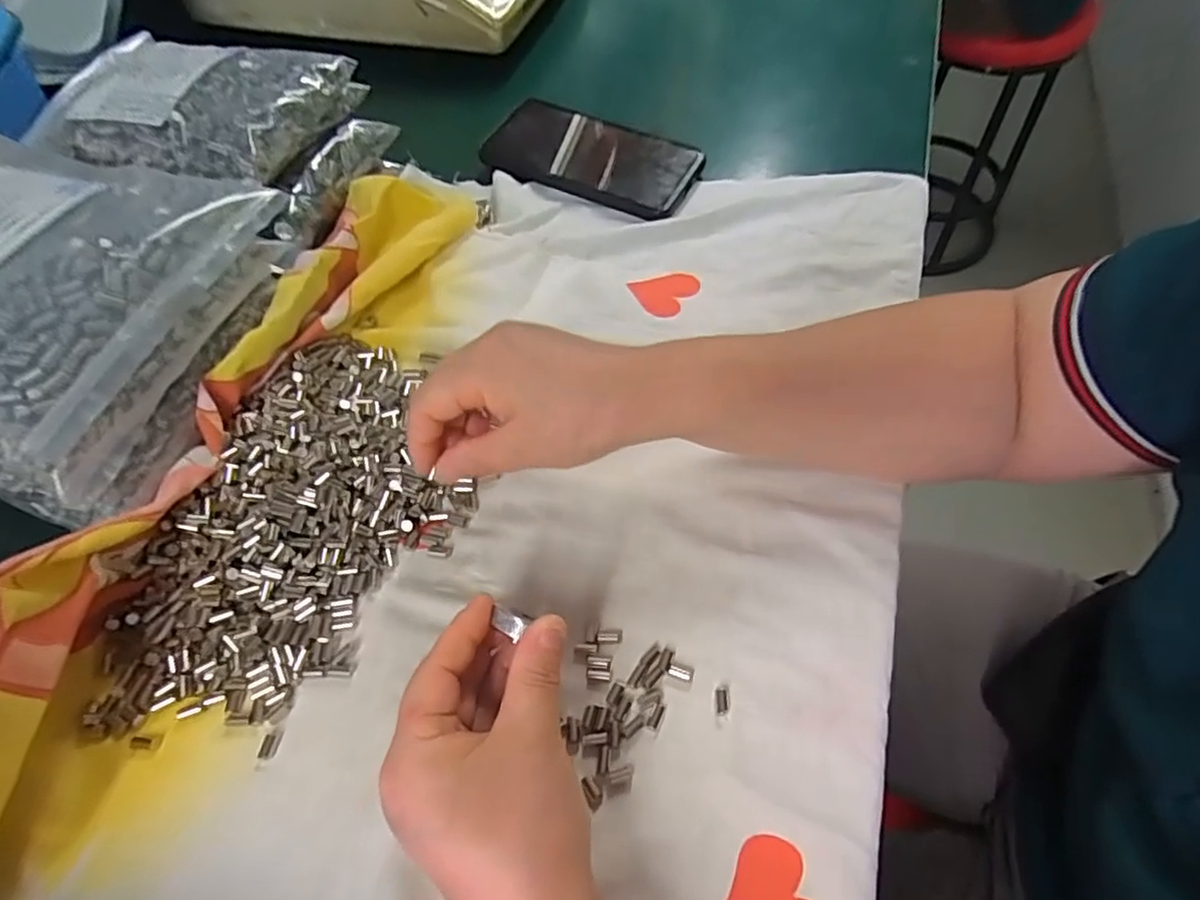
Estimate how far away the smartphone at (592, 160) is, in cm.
48.4
